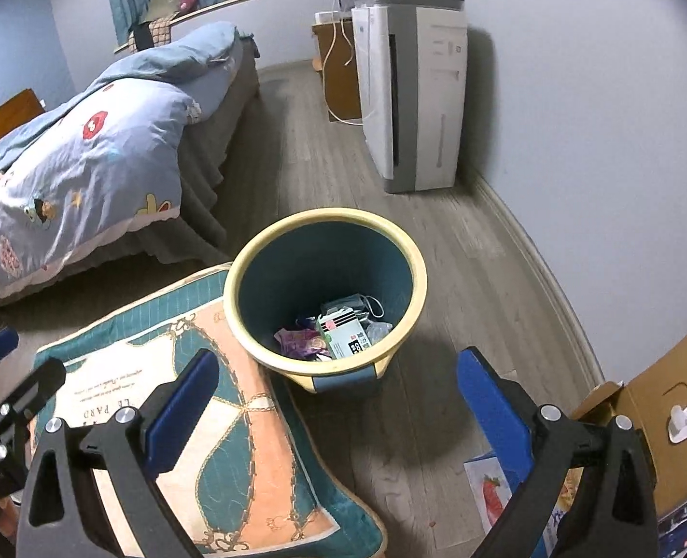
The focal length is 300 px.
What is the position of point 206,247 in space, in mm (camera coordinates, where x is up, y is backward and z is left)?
(74, -650, 323)

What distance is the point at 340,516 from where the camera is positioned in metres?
0.23

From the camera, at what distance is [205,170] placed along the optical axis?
2.343 feet

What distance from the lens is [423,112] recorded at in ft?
2.21

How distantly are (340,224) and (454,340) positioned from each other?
1.106 feet

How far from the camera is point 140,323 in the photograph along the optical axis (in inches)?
14.97

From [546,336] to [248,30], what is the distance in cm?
309.2

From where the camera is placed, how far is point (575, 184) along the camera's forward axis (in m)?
0.41

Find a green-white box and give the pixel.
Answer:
(349, 337)

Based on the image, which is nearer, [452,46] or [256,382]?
[256,382]

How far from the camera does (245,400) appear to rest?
0.990 feet

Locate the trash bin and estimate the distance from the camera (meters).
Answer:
(409, 264), 0.375 meters

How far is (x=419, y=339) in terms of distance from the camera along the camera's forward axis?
58.2 cm

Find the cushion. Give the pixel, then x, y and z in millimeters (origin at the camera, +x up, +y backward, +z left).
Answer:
[226, 438], at (-178, -277, 128)

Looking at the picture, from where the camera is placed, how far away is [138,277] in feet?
2.49

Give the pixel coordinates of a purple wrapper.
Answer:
(298,341)

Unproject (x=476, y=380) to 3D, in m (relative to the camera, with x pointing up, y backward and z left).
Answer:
(-0.037, -0.095, -0.048)

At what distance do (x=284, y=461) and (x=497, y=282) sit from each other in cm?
60.4

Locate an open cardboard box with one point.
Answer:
(655, 399)

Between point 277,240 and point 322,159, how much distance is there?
73.0 cm

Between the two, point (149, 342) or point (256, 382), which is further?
point (149, 342)

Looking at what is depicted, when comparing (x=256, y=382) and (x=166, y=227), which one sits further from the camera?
(x=166, y=227)

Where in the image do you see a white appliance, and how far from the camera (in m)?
(414, 100), 0.643 m
